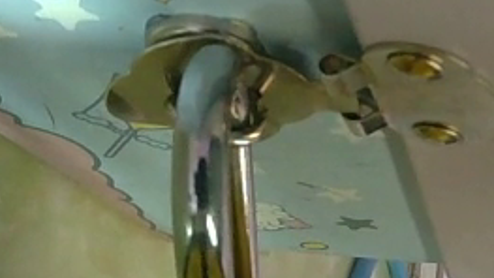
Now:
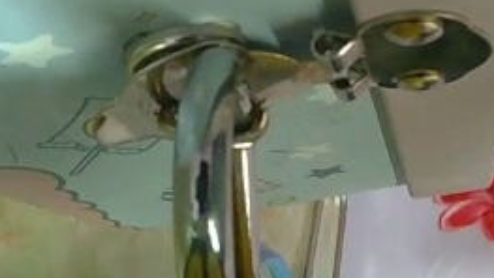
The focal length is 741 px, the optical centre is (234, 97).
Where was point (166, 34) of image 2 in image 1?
moved
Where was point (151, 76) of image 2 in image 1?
moved
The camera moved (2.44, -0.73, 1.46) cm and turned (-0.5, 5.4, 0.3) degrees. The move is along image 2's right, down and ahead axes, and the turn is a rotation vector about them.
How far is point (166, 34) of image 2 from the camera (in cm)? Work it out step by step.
Match in image 1: it moved, so can't triangulate
Depth ≈ 6.4 cm
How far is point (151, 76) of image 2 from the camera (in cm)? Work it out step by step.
Match in image 1: it moved, so can't triangulate
Depth ≈ 7.0 cm
